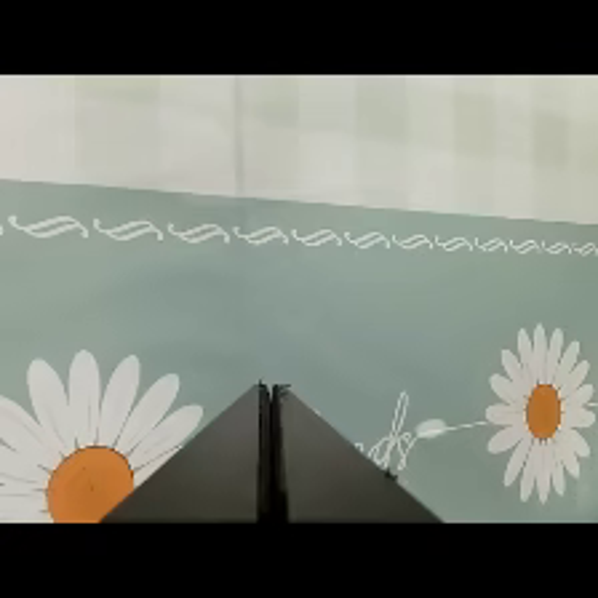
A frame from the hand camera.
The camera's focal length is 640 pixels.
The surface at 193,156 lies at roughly 30.9 centimetres from the camera.
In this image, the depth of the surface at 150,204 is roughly 29.7 centimetres.
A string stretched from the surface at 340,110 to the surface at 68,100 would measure 15.0 centimetres.
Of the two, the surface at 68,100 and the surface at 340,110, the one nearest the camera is the surface at 68,100.
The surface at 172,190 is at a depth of 30.3 centimetres.
